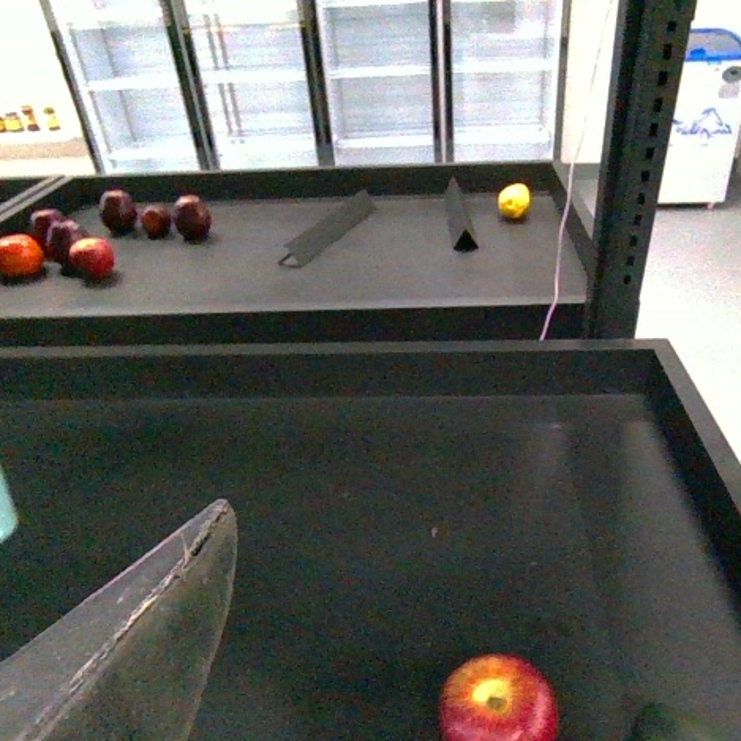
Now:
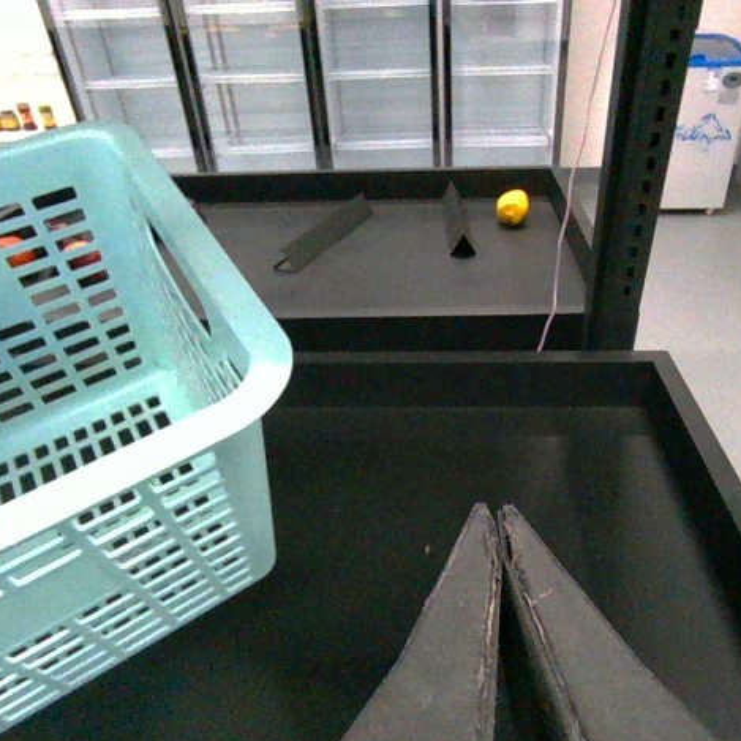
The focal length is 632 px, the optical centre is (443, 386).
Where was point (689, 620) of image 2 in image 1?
[690, 596]
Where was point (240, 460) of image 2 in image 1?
moved
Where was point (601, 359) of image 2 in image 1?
[602, 347]
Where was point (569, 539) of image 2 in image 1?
[572, 520]
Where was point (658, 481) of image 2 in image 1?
[659, 464]
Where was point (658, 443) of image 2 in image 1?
[659, 428]
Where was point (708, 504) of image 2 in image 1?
[708, 485]
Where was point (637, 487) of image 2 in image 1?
[639, 470]
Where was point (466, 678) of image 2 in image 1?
on the gripper
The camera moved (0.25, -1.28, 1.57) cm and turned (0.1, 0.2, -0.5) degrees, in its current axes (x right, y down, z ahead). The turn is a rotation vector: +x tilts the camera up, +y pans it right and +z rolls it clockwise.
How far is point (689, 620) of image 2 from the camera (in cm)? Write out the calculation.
In image 1: (690, 596)
Lens distortion: small
With the camera's turn undone = (690, 596) rotated by (-0.1, -0.2, 0.5) degrees = (686, 599)
Parallax in y = 599 − 620 = -21 px
Pixels from centre = 599 − 386 = 213 px
Depth = (focal length × move down − pixels from centre × move ahead) / parallax = (632 × (-1.28) − 213 × 1.57) / (-21) = (-808.96 − 334.41) / (-21) = -1143.37 / (-21) = 54.4 cm
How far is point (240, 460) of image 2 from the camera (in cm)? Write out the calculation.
In image 1: it moved, so can't triangulate
Estimated depth ≈ 28.4 cm
